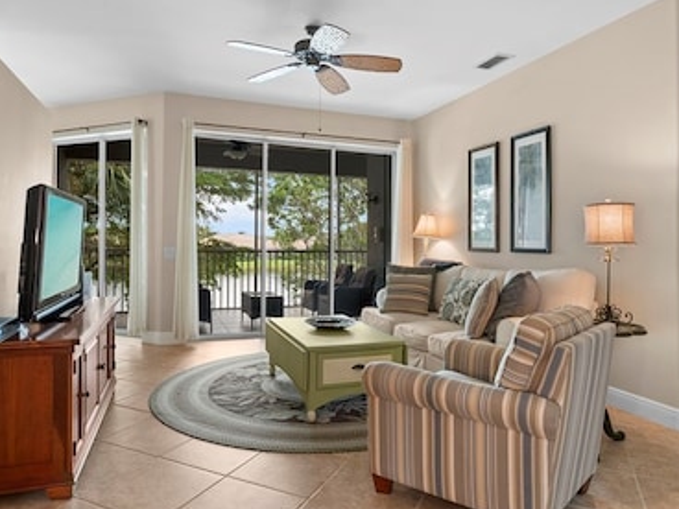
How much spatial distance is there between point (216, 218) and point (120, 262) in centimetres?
128

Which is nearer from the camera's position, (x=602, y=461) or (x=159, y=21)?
(x=602, y=461)

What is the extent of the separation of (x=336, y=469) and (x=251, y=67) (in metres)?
3.37

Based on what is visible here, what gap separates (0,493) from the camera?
214 cm

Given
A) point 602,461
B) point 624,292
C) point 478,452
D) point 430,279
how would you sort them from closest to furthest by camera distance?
point 478,452
point 602,461
point 624,292
point 430,279

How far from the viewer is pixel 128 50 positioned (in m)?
4.05

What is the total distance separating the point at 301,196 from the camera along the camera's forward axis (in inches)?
238

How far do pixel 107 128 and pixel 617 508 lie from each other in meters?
5.54

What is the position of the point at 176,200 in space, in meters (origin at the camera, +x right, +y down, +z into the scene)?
(-1.74, -0.58, 5.30)

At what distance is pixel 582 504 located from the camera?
7.23 feet

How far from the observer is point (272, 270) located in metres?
6.17

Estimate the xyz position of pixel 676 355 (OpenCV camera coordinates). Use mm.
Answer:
(2078, 617, 3104)

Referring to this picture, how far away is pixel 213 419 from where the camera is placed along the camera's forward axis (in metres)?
3.14

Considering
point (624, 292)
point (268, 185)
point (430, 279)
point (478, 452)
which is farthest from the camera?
point (268, 185)

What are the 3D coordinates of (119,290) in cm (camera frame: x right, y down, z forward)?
(-261, 42, 594)

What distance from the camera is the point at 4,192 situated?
3115 mm

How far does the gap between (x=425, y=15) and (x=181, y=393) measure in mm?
3139

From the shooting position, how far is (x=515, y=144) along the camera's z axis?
446 centimetres

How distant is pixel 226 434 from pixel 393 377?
4.29ft

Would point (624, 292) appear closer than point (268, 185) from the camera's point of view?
Yes

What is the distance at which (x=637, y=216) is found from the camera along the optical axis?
3.33m

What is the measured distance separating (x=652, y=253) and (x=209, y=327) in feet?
14.2

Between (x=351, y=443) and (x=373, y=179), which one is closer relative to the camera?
(x=351, y=443)
